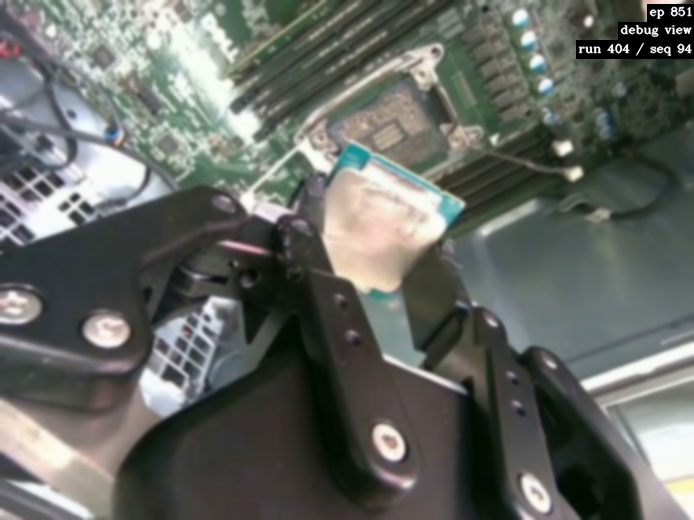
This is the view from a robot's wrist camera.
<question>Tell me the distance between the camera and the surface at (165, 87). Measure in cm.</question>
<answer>approximately 26 centimetres</answer>
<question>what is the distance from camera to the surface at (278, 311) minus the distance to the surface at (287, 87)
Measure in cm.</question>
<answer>approximately -15 centimetres</answer>
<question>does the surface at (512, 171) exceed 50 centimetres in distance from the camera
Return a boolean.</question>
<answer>false</answer>
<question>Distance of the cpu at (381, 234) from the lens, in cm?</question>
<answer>approximately 15 centimetres</answer>
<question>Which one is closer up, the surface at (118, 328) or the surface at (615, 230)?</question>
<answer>the surface at (118, 328)</answer>
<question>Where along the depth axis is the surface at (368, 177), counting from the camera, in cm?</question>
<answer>approximately 14 centimetres</answer>
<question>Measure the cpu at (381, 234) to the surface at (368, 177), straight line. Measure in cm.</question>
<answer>approximately 2 centimetres</answer>
